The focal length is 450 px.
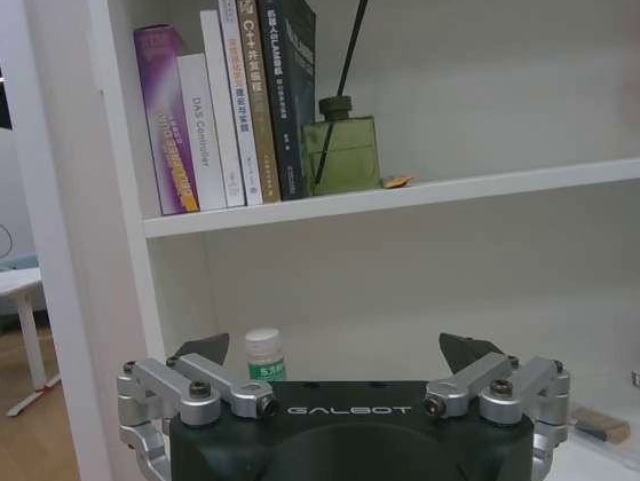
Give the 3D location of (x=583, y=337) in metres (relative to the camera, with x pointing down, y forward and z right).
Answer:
(0.155, 0.721, 0.420)

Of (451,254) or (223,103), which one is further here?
(451,254)

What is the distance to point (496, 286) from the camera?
2.322ft

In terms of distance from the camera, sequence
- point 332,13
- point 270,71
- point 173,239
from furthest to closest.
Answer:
1. point 332,13
2. point 173,239
3. point 270,71

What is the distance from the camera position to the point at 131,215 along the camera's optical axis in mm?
441

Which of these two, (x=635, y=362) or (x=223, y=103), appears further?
(x=635, y=362)

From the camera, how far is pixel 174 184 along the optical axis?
0.498m

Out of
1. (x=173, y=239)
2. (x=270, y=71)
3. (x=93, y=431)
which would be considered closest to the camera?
(x=270, y=71)

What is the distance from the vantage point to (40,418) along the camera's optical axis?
2.489 metres

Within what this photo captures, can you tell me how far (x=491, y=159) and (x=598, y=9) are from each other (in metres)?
0.264

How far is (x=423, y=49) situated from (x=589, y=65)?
0.251 meters

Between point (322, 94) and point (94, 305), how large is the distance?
19.08 inches

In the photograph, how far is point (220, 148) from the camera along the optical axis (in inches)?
19.24

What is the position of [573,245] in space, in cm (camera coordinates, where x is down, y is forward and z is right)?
(0.8, 70.3, 39.4)

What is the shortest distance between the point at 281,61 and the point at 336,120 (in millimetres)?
104

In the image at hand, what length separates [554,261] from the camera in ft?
2.315

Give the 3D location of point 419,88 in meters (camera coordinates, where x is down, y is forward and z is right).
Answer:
(-0.225, 0.668, 0.148)

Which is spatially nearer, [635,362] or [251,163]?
[251,163]

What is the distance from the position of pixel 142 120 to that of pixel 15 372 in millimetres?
3636

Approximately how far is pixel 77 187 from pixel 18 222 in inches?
182.99

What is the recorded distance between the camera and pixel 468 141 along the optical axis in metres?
0.680

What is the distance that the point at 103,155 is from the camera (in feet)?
2.216

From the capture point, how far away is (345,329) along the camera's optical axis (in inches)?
27.93
